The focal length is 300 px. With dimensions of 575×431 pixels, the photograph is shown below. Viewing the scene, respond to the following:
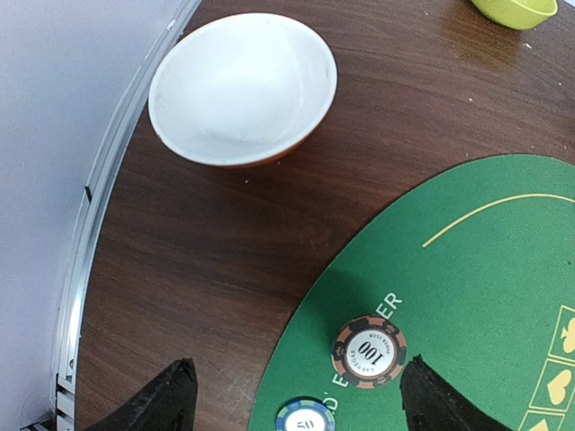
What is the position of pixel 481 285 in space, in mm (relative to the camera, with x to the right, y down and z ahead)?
(131, 44, 185)

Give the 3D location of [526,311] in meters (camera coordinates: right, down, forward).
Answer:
(0.175, 0.066, 0.178)

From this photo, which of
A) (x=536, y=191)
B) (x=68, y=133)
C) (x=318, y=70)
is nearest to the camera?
(x=318, y=70)

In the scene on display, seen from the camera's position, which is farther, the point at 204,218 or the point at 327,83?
the point at 204,218

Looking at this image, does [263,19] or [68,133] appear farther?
[68,133]

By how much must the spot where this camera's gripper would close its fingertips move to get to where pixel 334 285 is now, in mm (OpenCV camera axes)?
(24, -13, 98)

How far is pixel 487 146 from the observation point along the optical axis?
0.206m

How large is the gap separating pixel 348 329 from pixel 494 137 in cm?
19.6

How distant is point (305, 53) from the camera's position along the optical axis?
0.581ft

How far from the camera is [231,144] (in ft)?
0.660

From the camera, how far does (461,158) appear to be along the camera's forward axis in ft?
0.672

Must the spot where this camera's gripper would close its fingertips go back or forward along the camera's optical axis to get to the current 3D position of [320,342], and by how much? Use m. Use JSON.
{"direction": "forward", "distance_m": 0.091}

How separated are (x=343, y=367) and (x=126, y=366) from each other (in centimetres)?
16.4

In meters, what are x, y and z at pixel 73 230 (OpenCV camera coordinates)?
(-0.220, 0.006, 0.242)

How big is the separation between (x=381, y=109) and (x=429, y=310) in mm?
151

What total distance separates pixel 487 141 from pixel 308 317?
196mm

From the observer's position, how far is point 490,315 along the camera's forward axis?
0.180 meters

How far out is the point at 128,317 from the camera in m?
0.196

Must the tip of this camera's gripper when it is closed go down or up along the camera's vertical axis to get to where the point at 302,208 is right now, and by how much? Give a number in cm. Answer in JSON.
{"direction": "up", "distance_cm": 6.3}

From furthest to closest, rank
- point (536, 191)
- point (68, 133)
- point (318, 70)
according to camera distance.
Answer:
point (68, 133) > point (536, 191) > point (318, 70)

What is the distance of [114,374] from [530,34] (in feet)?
1.762

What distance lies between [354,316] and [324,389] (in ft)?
0.174

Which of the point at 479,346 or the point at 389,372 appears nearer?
the point at 389,372

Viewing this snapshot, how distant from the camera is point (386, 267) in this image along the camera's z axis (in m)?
0.191

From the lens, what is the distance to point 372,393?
0.176 m

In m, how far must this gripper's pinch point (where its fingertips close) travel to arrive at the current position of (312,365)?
0.097

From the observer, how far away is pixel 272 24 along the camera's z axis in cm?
17.4
